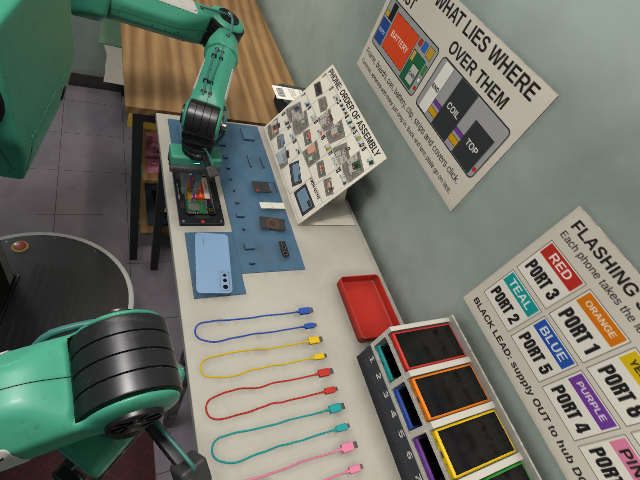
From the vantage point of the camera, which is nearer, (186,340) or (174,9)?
(186,340)

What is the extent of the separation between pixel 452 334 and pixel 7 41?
0.890m

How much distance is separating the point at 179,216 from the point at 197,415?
45.6 cm

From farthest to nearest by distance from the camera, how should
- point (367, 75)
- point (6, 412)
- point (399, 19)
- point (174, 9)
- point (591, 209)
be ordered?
1. point (367, 75)
2. point (399, 19)
3. point (174, 9)
4. point (591, 209)
5. point (6, 412)

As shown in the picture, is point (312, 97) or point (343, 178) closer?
point (343, 178)

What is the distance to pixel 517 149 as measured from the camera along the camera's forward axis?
71.9 centimetres

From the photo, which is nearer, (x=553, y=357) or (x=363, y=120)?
(x=553, y=357)

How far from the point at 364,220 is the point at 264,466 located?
2.332ft

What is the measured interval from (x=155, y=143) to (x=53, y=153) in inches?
30.92

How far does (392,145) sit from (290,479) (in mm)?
811

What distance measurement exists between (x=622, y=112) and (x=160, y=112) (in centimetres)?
111.9

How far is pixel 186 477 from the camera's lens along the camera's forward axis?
0.311m

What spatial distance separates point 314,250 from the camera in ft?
3.383

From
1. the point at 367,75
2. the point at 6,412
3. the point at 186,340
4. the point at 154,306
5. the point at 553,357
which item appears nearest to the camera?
the point at 6,412

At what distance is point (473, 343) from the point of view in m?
0.818

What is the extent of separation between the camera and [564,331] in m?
0.648

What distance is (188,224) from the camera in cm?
92.0

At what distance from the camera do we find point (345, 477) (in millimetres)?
710

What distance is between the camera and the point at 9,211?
1616mm

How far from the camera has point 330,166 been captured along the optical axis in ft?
3.446

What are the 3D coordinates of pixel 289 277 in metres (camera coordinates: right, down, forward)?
(-0.075, 0.093, 0.945)

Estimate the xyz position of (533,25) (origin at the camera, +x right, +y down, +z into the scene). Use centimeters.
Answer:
(38.4, -38.6, 68.7)

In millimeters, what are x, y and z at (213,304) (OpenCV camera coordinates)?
(-230, 139, 825)
